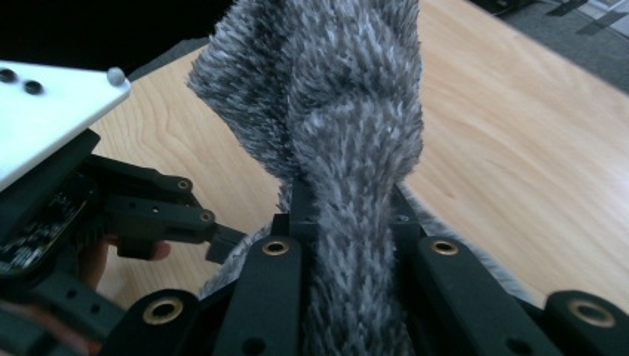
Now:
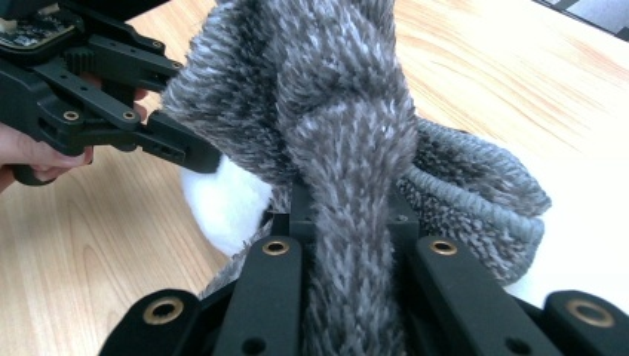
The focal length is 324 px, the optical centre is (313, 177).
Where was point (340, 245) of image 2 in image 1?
moved
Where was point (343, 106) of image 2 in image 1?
moved
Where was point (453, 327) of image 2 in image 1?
on the gripper
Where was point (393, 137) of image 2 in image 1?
moved
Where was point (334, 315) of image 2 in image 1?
moved
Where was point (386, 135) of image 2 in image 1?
moved
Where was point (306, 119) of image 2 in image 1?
moved
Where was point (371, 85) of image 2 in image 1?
moved
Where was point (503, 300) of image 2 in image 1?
on the gripper
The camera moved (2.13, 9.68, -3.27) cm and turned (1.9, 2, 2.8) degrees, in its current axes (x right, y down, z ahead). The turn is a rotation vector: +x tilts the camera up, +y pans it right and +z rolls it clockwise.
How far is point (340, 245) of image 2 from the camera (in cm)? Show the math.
In image 1: it moved, so can't triangulate
Estimated depth ≈ 7.2 cm
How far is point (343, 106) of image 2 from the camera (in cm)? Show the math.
In image 1: it moved, so can't triangulate
Estimated depth ≈ 8.0 cm
